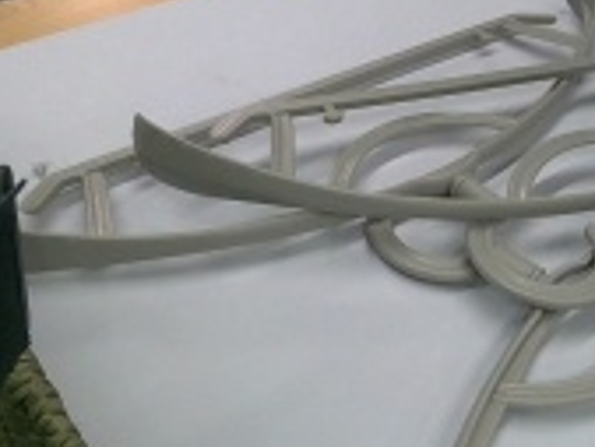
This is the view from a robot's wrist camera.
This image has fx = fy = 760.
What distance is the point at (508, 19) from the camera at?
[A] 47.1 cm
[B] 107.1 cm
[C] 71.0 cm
[A] 47.1 cm

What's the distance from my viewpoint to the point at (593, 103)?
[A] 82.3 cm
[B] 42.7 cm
[B] 42.7 cm

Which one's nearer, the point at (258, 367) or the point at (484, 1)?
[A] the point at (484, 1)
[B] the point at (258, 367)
[B] the point at (258, 367)

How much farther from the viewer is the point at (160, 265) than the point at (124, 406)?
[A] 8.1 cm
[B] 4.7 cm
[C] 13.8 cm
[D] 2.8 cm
[B] 4.7 cm

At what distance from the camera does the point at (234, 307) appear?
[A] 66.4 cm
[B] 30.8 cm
[B] 30.8 cm

